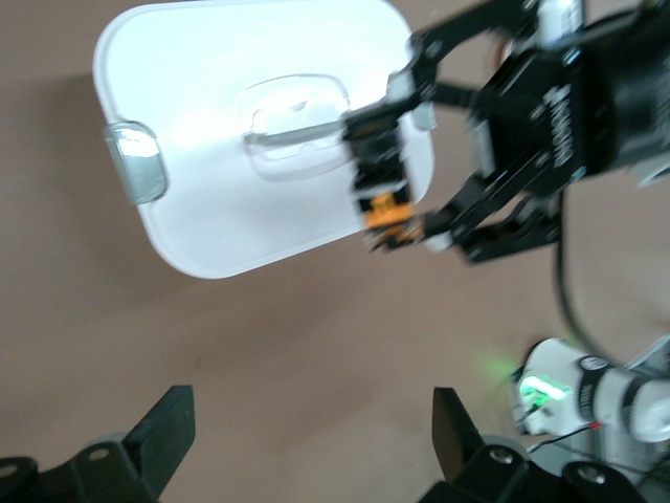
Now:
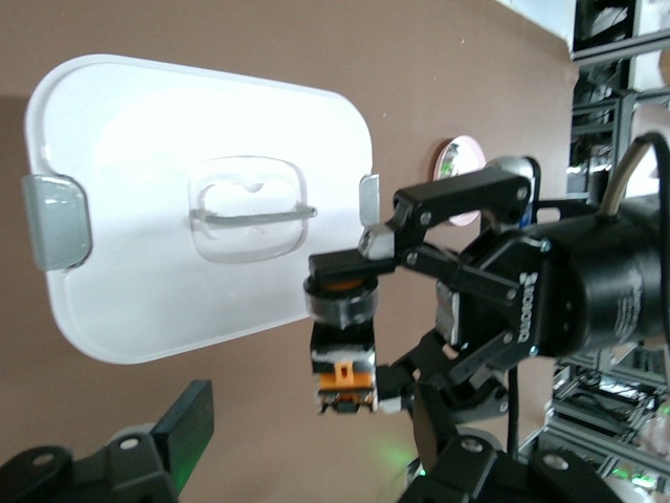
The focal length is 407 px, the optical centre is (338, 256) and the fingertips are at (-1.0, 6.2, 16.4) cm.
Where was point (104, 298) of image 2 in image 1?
[187, 222]
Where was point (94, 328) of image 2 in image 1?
[185, 249]
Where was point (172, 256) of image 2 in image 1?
[236, 180]
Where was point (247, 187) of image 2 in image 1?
[292, 106]
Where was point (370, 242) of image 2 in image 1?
[390, 87]
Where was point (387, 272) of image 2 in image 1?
[409, 110]
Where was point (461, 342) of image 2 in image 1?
[496, 173]
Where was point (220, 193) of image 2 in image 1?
[267, 116]
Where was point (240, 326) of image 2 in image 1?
[309, 238]
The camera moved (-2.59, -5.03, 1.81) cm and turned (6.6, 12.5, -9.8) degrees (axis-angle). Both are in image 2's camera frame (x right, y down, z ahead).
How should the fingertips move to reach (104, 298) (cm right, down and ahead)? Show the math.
In image 1: (187, 222)
Lens distortion: small
With the camera's turn undone = (187, 222) rotated by (-6.6, -12.5, 9.8) degrees = (82, 232)
Disparity in y = 232 - 298 = -66 px
Pixels from centre = 232 - 256 = -24 px
Depth = (focal length · move down - pixels from centre · move ahead) / disparity = (407 · (-5.03) - (-24) · 1.81) / (-66) = (-2047.21 - (-43.44)) / (-66) = -2003.77 / (-66) = 30.4 cm
Right of the camera ≈ -17.6 cm
Down from the camera ≈ 3.2 cm
Offset = (right, down, depth) - fingertips = (-17.6, 3.2, 30.4) - (-1.0, 6.2, 16.4) = (-16.6, -3.0, 14.0) cm
Between the fingers? no
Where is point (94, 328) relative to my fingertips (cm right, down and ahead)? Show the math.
In image 1: (185, 249)
Lens distortion: small
With the camera's turn undone = (185, 249) rotated by (-6.6, -12.5, 9.8) degrees = (73, 261)
Disparity in y = 261 - 328 = -67 px
Pixels from centre = 261 - 256 = 5 px
Depth = (focal length · move down - pixels from centre · move ahead) / disparity = (407 · (-5.03) - 5 · 1.81) / (-67) = (-2047.21 - 9.05) / (-67) = -2056.26 / (-67) = 30.7 cm
Right of the camera ≈ -18.6 cm
Down from the camera ≈ 5.5 cm
Offset = (right, down, depth) - fingertips = (-18.6, 5.5, 30.7) - (-1.0, 6.2, 16.4) = (-17.6, -0.7, 14.3) cm
Between the fingers? no
